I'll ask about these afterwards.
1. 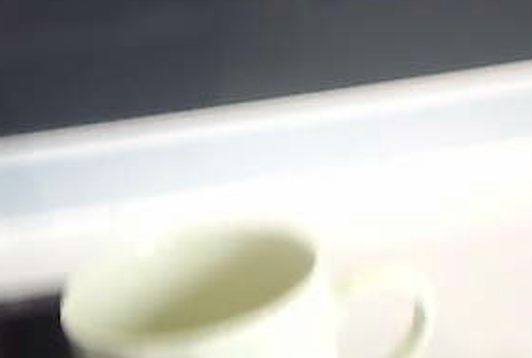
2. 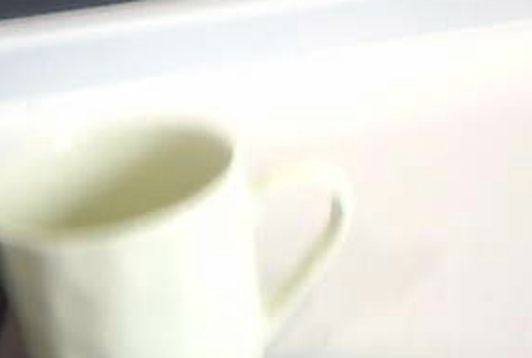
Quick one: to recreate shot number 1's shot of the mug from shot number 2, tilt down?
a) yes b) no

b) no

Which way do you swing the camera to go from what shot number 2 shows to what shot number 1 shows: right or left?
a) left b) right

a) left

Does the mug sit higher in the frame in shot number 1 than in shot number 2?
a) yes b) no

b) no

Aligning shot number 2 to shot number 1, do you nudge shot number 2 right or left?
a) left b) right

b) right

